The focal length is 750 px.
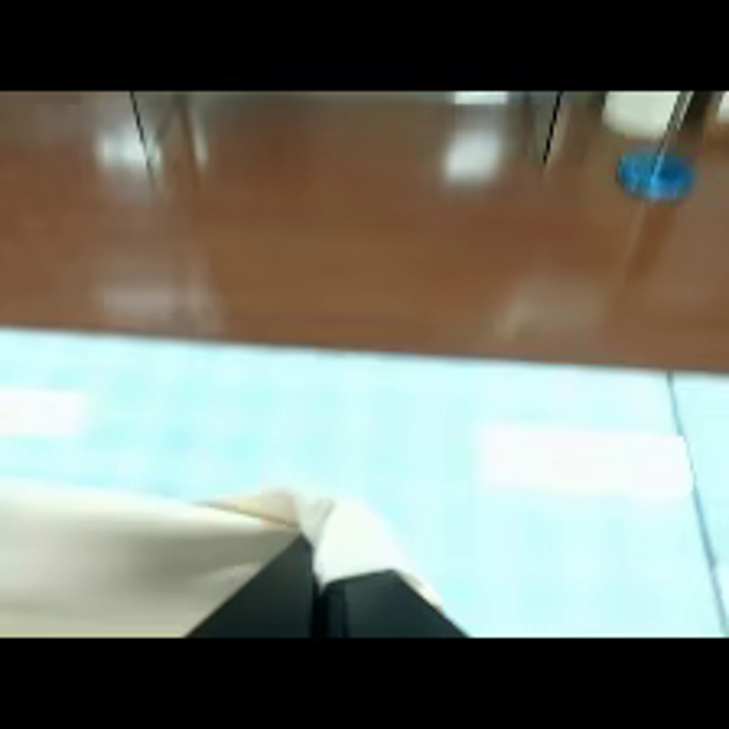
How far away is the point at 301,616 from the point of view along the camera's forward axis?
14.5 cm

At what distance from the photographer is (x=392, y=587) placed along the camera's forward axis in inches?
5.98

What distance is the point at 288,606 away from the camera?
14.5 cm

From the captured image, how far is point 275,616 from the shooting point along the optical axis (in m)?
0.139

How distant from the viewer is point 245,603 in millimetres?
146
